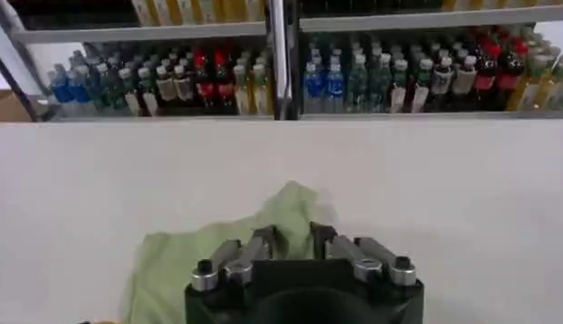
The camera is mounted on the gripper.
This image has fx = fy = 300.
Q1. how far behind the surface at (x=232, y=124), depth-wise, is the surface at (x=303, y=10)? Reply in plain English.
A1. Something like 57.6 cm.

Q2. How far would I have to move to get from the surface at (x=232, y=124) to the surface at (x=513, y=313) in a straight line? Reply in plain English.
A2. About 30.7 cm.

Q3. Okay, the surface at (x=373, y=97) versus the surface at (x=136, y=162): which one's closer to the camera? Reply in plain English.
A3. The surface at (x=136, y=162), it seems.

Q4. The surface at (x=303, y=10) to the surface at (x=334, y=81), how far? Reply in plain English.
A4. The distance is about 24.6 cm.

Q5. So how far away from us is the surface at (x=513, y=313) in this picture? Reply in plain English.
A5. Around 17.7 cm.

